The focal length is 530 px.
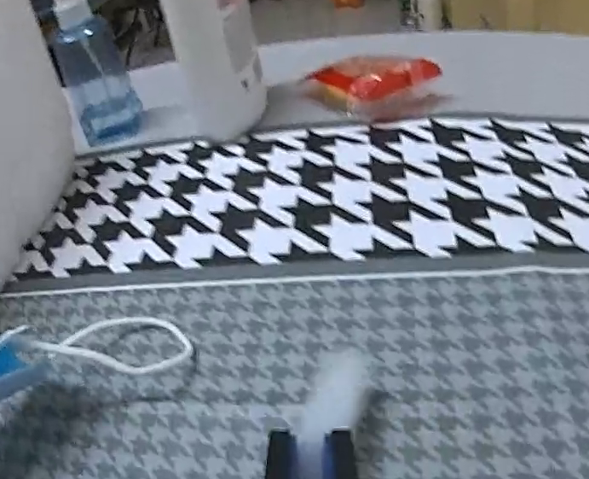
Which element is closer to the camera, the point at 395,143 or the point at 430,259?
the point at 430,259

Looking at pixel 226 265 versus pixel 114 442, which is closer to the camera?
pixel 114 442

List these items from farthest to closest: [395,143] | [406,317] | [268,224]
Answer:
1. [395,143]
2. [268,224]
3. [406,317]

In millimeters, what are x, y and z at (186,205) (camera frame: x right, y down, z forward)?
(-57, -19, 271)

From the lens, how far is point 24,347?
164 mm

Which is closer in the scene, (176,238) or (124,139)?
(176,238)

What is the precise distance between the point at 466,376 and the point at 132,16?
356.6cm

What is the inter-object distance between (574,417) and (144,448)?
146mm

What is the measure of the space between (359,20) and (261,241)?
9.547 ft

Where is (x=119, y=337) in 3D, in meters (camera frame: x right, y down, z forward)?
(-0.073, 0.039, 0.206)

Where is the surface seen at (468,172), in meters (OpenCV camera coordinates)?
(0.087, -0.035, 0.254)

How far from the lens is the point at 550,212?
22.2cm

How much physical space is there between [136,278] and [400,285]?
0.387ft

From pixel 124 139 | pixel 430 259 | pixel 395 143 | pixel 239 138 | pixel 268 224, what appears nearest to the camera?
pixel 430 259

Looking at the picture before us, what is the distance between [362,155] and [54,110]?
0.187 meters

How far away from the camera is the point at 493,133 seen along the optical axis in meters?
0.278

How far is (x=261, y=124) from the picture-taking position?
0.327m

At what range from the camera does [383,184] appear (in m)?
0.255

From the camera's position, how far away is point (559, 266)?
0.195 m

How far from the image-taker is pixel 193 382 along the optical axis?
0.183m

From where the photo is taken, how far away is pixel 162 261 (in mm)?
239

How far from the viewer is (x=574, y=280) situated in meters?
0.188

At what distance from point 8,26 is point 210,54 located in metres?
0.117
